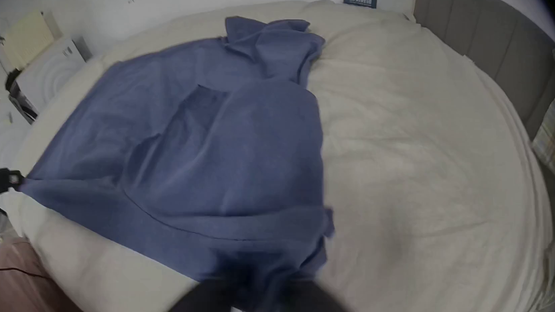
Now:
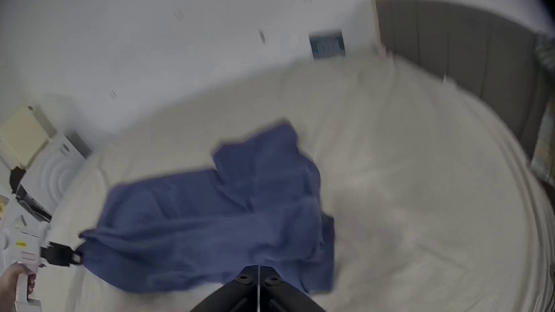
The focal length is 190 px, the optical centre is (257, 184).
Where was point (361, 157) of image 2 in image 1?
[371, 53]
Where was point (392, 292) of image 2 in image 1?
[401, 151]
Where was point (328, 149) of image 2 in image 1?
[340, 42]
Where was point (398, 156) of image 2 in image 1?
[407, 64]
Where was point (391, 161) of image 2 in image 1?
[401, 64]
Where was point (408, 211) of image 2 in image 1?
[414, 96]
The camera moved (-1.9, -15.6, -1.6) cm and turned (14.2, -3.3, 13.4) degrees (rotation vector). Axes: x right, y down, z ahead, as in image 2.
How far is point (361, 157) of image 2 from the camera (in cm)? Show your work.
In image 1: (371, 53)
Lens distortion: too large to triangulate
Depth by eye ≈ 29.8 cm
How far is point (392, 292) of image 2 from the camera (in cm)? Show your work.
In image 1: (401, 151)
Lens distortion: too large to triangulate
Depth by eye ≈ 16.5 cm
